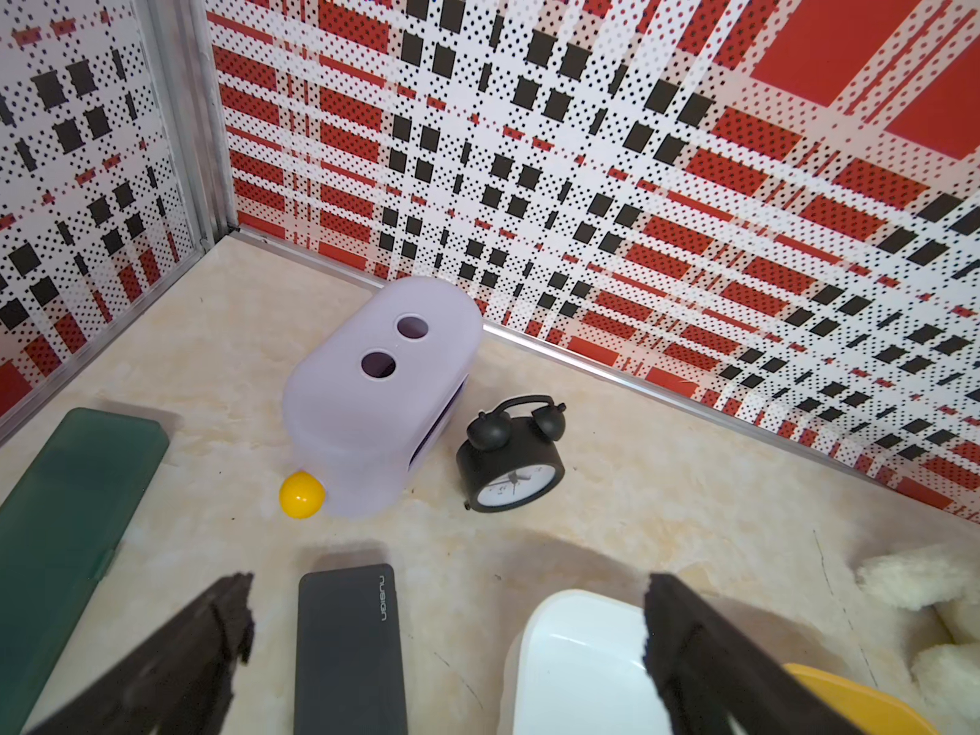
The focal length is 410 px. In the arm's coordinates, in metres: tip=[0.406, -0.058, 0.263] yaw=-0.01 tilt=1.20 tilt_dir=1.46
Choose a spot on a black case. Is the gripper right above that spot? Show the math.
Black case: pixel (349, 675)
Going straight down, the gripper lands at: (349, 693)
Offset right in the image ≈ -0.002 m
Offset up in the image ≈ 0.009 m
Image right, in the arm's axes = (cos(yaw), sin(yaw)) = (cos(-0.01), sin(-0.01)) = (1.000, -0.010)
Image up, in the arm's axes = (-sin(yaw), cos(yaw)) = (0.010, 1.000)
Move = offset right × image right + offset up × image up = -0.002 × (1.000, -0.010) + 0.009 × (0.010, 1.000) = (-0.002, 0.009) m
New position = tip + move = (0.406, -0.058) + (-0.002, 0.009) = (0.404, -0.049) m
Length of the move = √((-0.002)² + 0.009²) = 0.009 m
Lined up (within 0.02 m)? 0.009 < 0.02, so yes
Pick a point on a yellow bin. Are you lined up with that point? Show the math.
Yellow bin: pixel (880, 705)
Going straight down, the gripper lands at: (349, 693)
Offset right in the image ≈ 0.380 m
Offset up in the image ≈ -0.003 m
Image right, in the arm's axes = (cos(yaw), sin(yaw)) = (cos(-0.01), sin(-0.01)) = (1.000, -0.010)
Image up, in the arm's axes = (-sin(yaw), cos(yaw)) = (0.010, 1.000)
Move = offset right × image right + offset up × image up = 0.380 × (1.000, -0.010) + (-0.003) × (0.010, 1.000) = (0.380, -0.007) m
New position = tip + move = (0.406, -0.058) + (0.380, -0.007) = (0.786, -0.065) m
Length of the move = √(0.380² + (-0.007)²) = 0.380 m
Lined up (within 0.02 m)? 0.380 ≥ 0.02, so no
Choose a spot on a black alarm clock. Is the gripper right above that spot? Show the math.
Black alarm clock: pixel (508, 457)
Going straight down, the gripper lands at: (349, 693)
Offset right in the image ≈ 0.098 m
Offset up in the image ≈ 0.137 m
Image right, in the arm's axes = (cos(yaw), sin(yaw)) = (cos(-0.01), sin(-0.01)) = (1.000, -0.010)
Image up, in the arm's axes = (-sin(yaw), cos(yaw)) = (0.010, 1.000)
Move = offset right × image right + offset up × image up = 0.098 × (1.000, -0.010) + 0.137 × (0.010, 1.000) = (0.099, 0.136) m
New position = tip + move = (0.406, -0.058) + (0.099, 0.136) = (0.505, 0.078) m
Length of the move = √(0.099² + 0.136²) = 0.168 m
Lined up (within 0.02 m)? 0.168 ≥ 0.02, so no
